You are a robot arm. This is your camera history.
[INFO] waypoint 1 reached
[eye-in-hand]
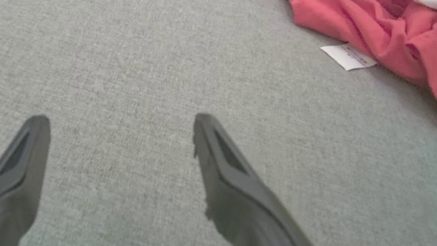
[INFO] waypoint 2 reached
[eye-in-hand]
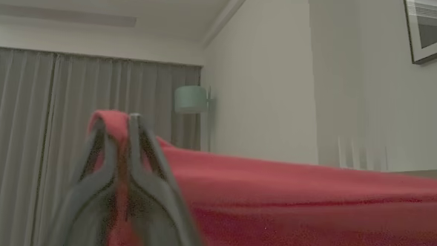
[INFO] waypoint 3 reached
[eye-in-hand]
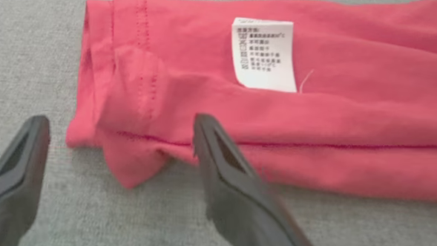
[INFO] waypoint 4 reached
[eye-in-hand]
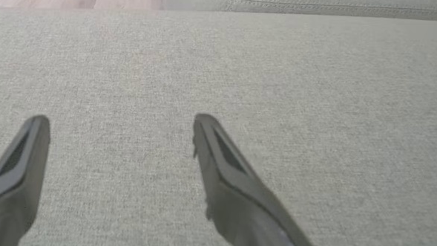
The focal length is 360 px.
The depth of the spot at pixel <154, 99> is 24.0 centimetres.
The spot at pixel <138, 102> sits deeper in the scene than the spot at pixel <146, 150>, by 3.2 centimetres.
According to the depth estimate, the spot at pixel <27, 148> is 8.4 centimetres from the camera.
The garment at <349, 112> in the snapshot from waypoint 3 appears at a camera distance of 15.8 centimetres.
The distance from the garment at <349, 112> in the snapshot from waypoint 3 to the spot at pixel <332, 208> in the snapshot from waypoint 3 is 3.7 centimetres.
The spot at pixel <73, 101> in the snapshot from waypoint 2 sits 338.8 centimetres from the camera.
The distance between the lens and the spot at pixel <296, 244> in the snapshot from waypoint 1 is 7.4 centimetres.
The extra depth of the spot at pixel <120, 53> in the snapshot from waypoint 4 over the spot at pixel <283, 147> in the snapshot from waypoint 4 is 6.3 centimetres.
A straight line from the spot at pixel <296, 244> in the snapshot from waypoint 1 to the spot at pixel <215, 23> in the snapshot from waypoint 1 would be 20.1 centimetres long.
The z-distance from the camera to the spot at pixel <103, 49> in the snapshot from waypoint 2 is 351.8 centimetres.
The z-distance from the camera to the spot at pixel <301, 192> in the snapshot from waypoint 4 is 20.1 centimetres.
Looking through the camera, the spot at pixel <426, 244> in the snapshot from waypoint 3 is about 15.1 centimetres away.
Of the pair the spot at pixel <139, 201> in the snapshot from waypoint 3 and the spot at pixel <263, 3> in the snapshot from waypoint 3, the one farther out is the spot at pixel <263, 3> in the snapshot from waypoint 3.
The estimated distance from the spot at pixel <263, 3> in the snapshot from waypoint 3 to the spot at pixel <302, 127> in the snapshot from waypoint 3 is 9.1 centimetres.
